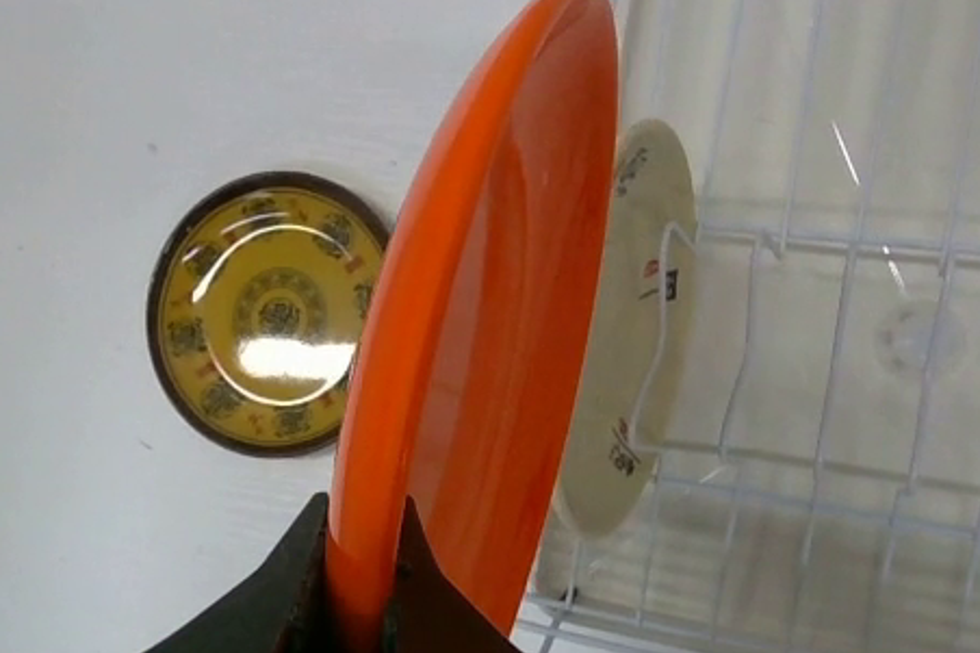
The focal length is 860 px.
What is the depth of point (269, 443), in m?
0.455
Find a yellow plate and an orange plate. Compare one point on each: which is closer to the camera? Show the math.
Yellow plate: at (263, 276), depth ≈ 46.2 cm
Orange plate: at (471, 352), depth ≈ 18.7 cm
Comparison: 18.7 < 46.2
Answer: orange plate
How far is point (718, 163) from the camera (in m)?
0.381
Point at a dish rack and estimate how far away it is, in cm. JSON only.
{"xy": [861, 57], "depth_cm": 36.5}
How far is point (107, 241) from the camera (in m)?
0.494
